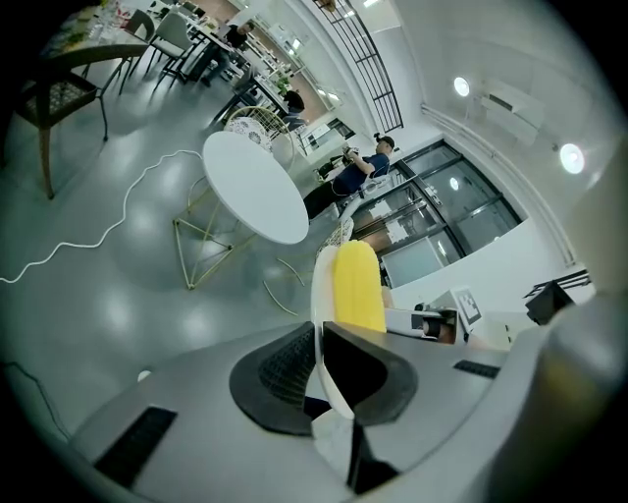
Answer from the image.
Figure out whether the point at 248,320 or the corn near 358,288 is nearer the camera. The corn near 358,288 is nearer.
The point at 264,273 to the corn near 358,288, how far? Close to 113.5 cm.
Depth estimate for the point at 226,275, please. It's roughly 86.6 cm from the lens.
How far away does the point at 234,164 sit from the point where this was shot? It's 38.4 cm away.
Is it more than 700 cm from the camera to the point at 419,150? No
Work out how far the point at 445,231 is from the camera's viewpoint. It's 292.4 cm away.
